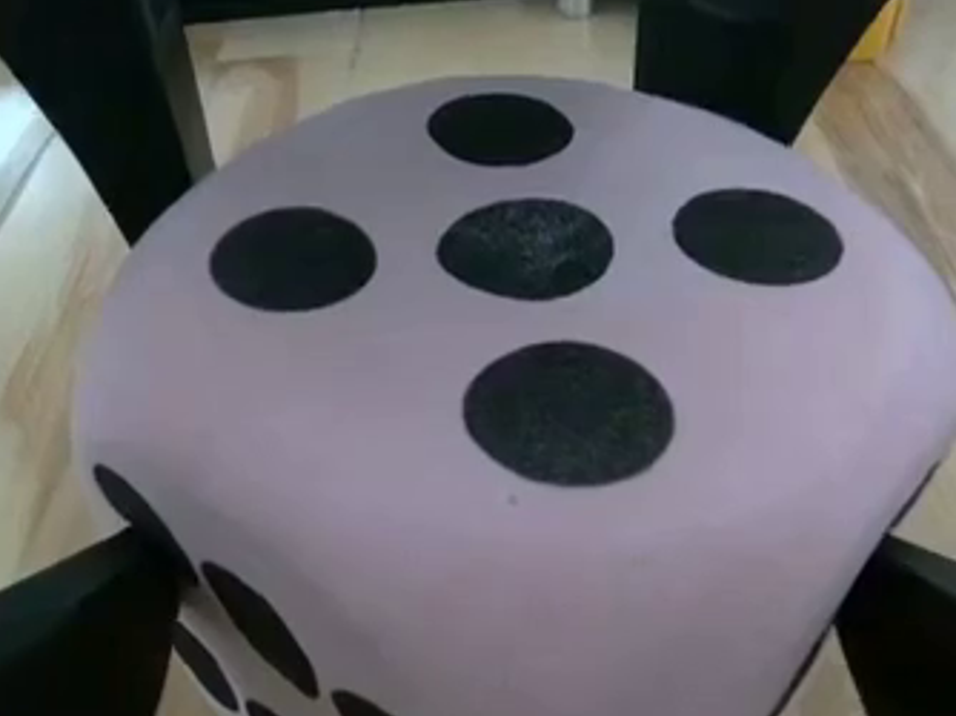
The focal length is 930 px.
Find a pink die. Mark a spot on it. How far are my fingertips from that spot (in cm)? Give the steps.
Where the fingertips would meet: at (518, 565), depth ≈ 10.9 cm
Pink die: at (522, 413), depth ≈ 7.2 cm
Ahead = object depth - fingertip depth = 7.2 - 10.9 = -3.7 cm
Right of the fingertips ≈ -0.3 cm
Down from the fingertips ≈ -1.8 cm
Distance = √(ahead² + right² + down²) = √((-3.7)² + (-0.3)² + (-1.8)²) = 4.1 cm
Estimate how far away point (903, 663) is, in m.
0.093
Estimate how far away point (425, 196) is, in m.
0.091
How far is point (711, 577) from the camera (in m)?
0.065
